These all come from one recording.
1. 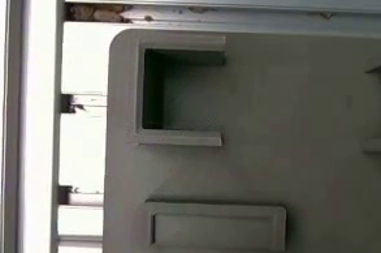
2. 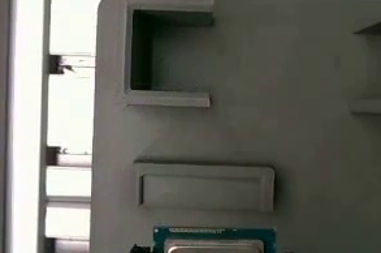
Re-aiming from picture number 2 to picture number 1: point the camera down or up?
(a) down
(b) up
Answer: (b)
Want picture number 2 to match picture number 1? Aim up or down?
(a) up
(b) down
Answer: (a)
